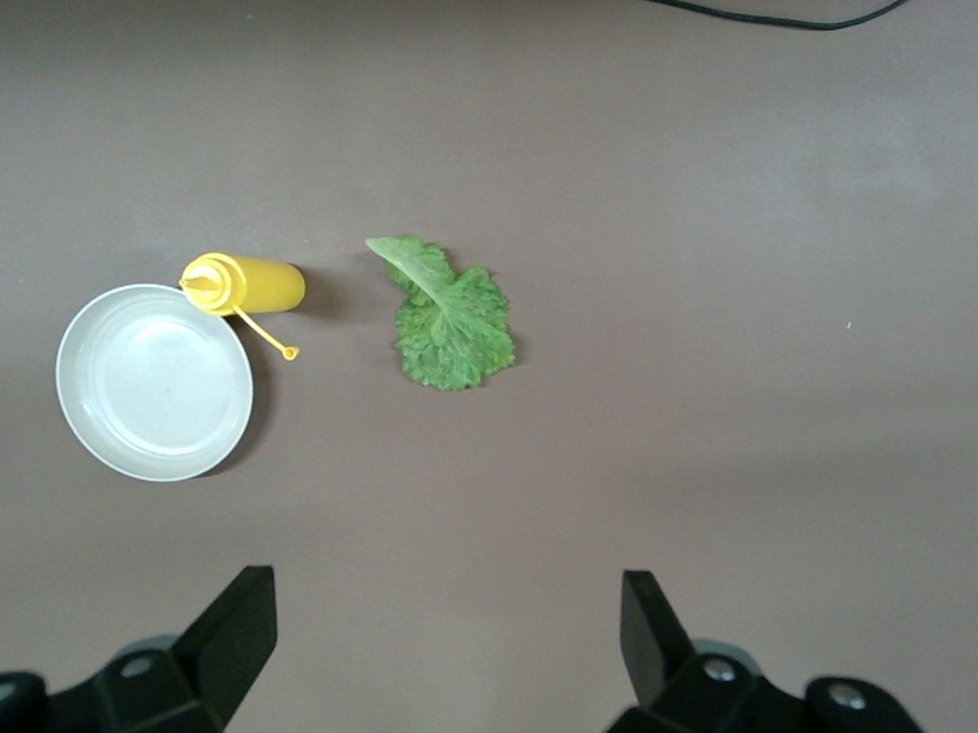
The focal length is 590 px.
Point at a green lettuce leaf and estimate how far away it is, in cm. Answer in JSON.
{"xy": [453, 342], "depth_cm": 57.1}
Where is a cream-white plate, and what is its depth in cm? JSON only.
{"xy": [155, 373], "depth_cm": 59.6}
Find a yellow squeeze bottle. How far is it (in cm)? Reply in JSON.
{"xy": [222, 283], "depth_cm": 43.8}
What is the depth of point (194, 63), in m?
0.559
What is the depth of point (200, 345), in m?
0.589
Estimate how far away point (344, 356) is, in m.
0.594
